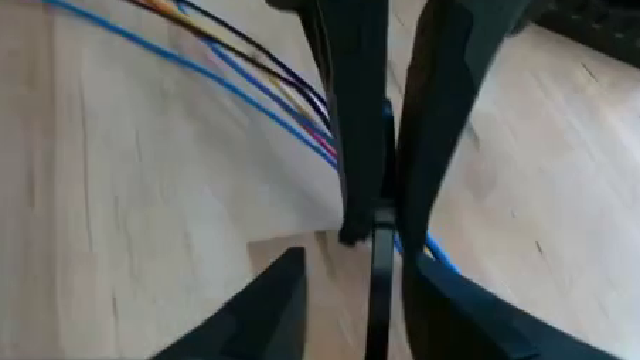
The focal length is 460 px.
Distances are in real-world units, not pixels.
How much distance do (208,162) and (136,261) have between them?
0.045 m

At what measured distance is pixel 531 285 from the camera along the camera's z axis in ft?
0.568

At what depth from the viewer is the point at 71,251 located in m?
0.140

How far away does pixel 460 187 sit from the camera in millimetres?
192

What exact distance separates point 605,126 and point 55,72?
0.840 ft

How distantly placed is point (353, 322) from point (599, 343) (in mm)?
94

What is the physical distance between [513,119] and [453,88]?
145 millimetres

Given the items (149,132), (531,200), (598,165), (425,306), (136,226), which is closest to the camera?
(425,306)

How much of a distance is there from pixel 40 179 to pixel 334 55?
114 mm

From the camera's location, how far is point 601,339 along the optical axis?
0.167 metres

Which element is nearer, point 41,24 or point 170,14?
point 41,24

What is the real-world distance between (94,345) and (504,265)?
14.3cm

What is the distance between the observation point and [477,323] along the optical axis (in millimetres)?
68

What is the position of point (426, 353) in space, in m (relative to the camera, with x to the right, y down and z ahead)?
(0.021, 0.033, 0.088)

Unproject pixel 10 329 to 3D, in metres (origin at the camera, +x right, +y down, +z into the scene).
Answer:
(-0.085, 0.041, 0.124)

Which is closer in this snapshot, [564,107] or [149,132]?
[149,132]

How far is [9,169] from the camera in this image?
150mm

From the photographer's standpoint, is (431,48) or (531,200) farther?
(531,200)

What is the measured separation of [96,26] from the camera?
194 millimetres

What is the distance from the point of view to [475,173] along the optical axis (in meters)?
0.199

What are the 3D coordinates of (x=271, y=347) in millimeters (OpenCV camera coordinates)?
(-7, 22, 61)

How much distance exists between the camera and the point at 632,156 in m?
0.230

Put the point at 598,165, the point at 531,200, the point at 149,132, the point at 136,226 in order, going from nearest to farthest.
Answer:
the point at 136,226
the point at 149,132
the point at 531,200
the point at 598,165
